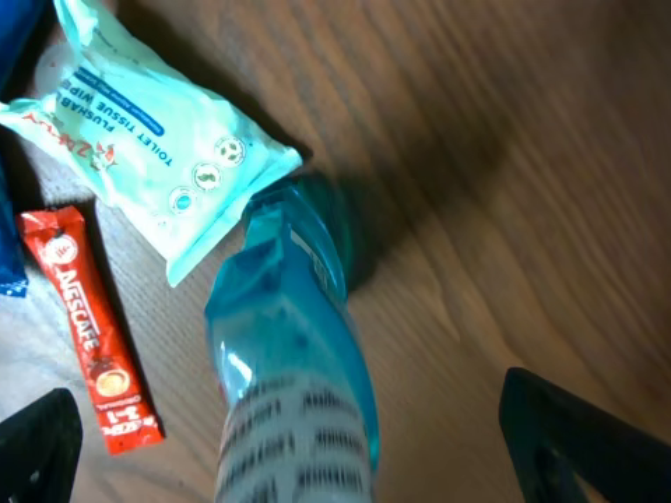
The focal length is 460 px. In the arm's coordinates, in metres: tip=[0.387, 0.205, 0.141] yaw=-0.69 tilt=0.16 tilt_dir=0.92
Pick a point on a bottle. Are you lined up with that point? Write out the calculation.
Bottle: at (301, 438)
Going straight down, the gripper lands at: (275, 416)
Offset right in the image ≈ 0.005 m
Offset up in the image ≈ 0.003 m
Image right, in the arm's axes = (cos(yaw), sin(yaw)) = (cos(-0.69), sin(-0.69)) = (0.771, -0.637)
Image up, in the arm's axes = (-sin(yaw), cos(yaw)) = (0.637, 0.771)
Move = offset right × image right + offset up × image up = 0.005 × (0.771, -0.637) + 0.003 × (0.637, 0.771) = (0.006, -0.001) m
Goal = tip + move = (0.387, 0.205) + (0.006, -0.001) = (0.393, 0.204) m
Distance to move = √(0.006² + (-0.001)²) = 0.006 m
Lined up (within 0.02 m)? 0.006 < 0.02, so yes
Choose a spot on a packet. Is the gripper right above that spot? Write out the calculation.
Packet: at (171, 154)
Going straight down, the gripper lands at: (275, 416)
Offset right in the image ≈ -0.050 m
Offset up in the image ≈ 0.046 m
Image right, in the arm's axes = (cos(yaw), sin(yaw)) = (cos(-0.69), sin(-0.69)) = (0.771, -0.637)
Image up, in the arm's axes = (-sin(yaw), cos(yaw)) = (0.637, 0.771)
Move = offset right × image right + offset up × image up = -0.050 × (0.771, -0.637) + 0.046 × (0.637, 0.771) = (-0.009, 0.067) m
Goal = tip + move = (0.387, 0.205) + (-0.009, 0.067) = (0.378, 0.272) m
Distance to move = √((-0.009)² + 0.067²) = 0.068 m
Lined up (within 0.02 m)? 0.068 ≥ 0.02, so no
